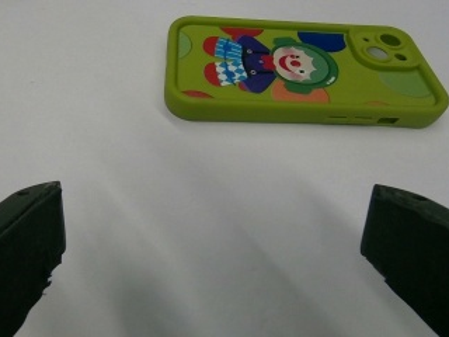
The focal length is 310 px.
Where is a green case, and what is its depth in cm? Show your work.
Pixel: (257, 70)
Edge pixels: (167, 67), (436, 76)
Span in pixels = sqrt((436 - 167)^2 + (76 - 67)^2) = 269 px
Real span ≈ 15.0 cm
Depth = focal length * real span / span in pixels = 310 * 15.0 / 269 = 17.3 cm
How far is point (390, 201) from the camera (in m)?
0.078
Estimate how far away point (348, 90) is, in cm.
16.4
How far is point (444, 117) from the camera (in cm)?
17.1
